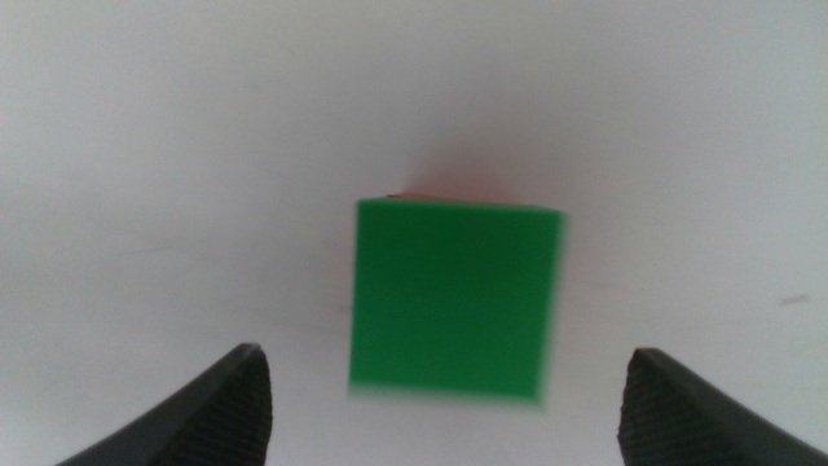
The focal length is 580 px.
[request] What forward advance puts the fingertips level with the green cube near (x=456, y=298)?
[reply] roughly 43 mm
